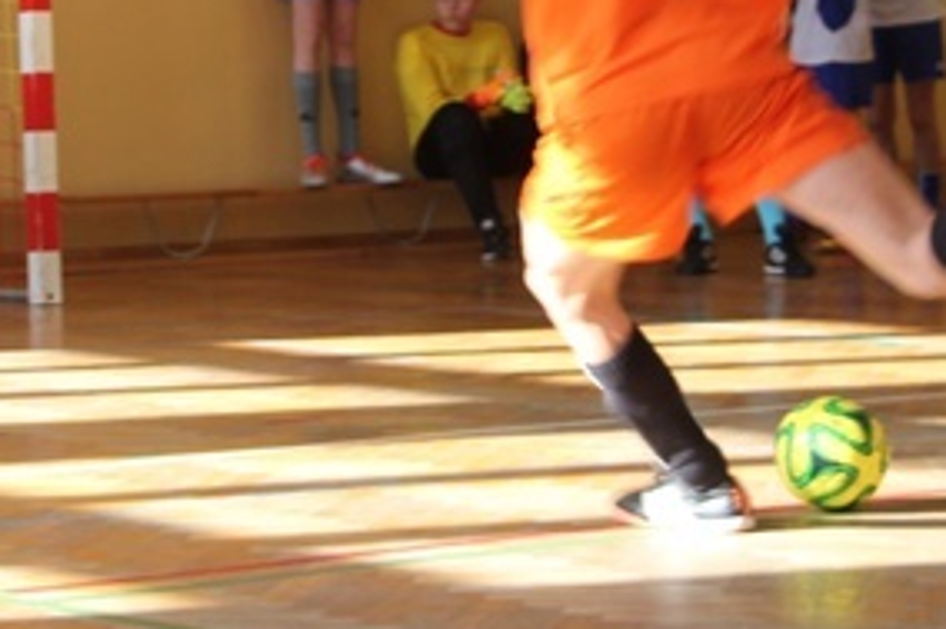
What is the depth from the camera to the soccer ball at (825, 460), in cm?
562.1
